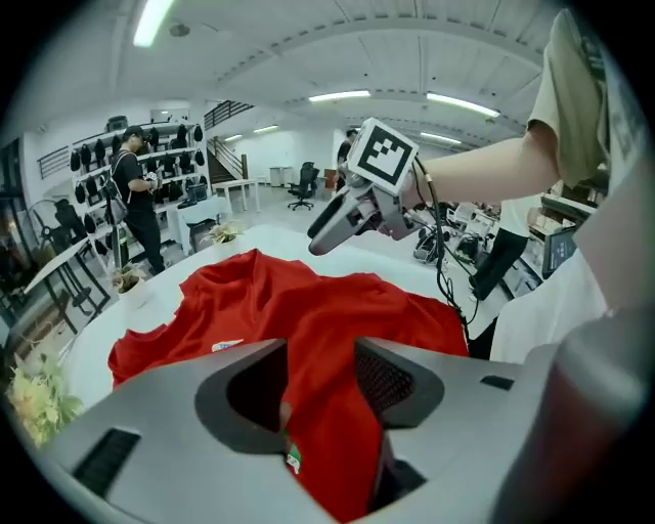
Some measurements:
I want to know how far pixel (197, 307) is from the camera. Answer in cm. Return JSON.
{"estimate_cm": 18.6}
Work out how far pixel (408, 296) is from the camera's viewpoint. Answer in cm. Return JSON.
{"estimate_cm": 23.6}
Compare the depth of pixel (244, 281) and pixel (405, 257); which is closer to the camera? Return JSON.
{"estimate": "pixel (244, 281)"}
